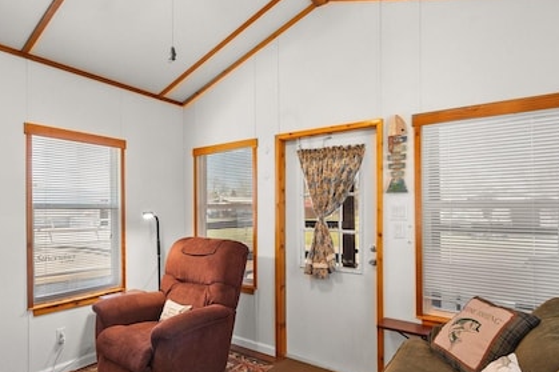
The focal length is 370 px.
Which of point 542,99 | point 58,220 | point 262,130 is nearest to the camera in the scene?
point 542,99

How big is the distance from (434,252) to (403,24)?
1.75 metres

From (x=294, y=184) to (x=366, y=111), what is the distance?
2.98 ft

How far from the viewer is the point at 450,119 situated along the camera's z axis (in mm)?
2794

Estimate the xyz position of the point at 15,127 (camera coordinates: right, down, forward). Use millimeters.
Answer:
(-2086, -458, 2756)

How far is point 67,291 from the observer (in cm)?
308

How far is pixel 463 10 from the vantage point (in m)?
2.83

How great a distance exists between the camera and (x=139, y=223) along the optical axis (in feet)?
12.0

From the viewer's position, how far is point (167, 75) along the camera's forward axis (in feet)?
12.0

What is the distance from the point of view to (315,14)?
3.43m

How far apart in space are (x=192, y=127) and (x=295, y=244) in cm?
183

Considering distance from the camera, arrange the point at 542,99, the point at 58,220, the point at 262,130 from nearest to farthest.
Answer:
the point at 542,99 → the point at 58,220 → the point at 262,130

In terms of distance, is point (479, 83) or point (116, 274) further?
point (116, 274)

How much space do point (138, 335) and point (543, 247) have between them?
9.16 ft

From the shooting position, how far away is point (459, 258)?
276cm

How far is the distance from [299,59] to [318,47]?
20cm

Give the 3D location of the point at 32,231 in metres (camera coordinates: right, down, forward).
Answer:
(-2.03, 0.37, 2.81)

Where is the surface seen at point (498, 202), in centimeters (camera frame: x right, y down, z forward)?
(147, 12, 266)

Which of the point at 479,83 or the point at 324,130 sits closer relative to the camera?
the point at 479,83

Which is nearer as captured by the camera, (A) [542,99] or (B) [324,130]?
(A) [542,99]

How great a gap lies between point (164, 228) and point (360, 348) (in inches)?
91.5

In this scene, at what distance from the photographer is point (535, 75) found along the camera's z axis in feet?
8.48

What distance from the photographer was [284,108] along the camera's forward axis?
3544 millimetres
